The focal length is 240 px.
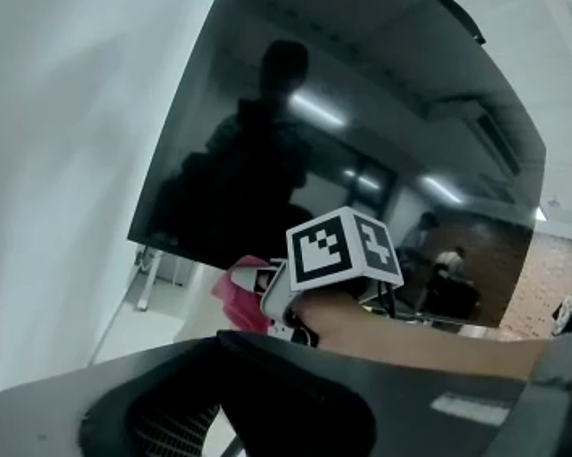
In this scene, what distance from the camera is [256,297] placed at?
1.006 ft

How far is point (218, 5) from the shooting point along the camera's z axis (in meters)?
0.256

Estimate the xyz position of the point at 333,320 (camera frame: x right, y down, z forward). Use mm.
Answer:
(43, 79, 214)

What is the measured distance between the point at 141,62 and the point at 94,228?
41.8 cm

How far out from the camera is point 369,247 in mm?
214

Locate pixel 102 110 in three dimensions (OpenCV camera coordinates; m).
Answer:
(-0.302, -0.204, 0.309)

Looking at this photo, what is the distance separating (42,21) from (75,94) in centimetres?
12.5

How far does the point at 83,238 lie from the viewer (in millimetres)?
420

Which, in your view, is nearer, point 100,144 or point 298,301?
point 298,301

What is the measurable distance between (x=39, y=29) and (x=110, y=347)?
5.135ft

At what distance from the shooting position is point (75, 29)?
15.0cm

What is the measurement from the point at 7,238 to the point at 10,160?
99 mm

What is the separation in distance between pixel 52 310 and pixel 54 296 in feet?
0.134

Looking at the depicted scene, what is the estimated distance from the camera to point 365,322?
0.681 feet

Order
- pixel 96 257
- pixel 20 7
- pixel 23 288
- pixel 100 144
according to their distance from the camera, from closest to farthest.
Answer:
pixel 20 7 < pixel 23 288 < pixel 100 144 < pixel 96 257

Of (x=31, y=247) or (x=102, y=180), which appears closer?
(x=31, y=247)

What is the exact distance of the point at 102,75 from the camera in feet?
0.848

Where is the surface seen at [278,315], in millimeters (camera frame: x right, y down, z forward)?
(-4, 81, 226)

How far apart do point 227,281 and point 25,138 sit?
1.014ft

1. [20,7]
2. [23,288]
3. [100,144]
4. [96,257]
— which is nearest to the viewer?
[20,7]

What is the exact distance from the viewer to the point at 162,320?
62.94 inches

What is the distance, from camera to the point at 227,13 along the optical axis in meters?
0.266

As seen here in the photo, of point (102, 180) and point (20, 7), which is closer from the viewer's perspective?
point (20, 7)
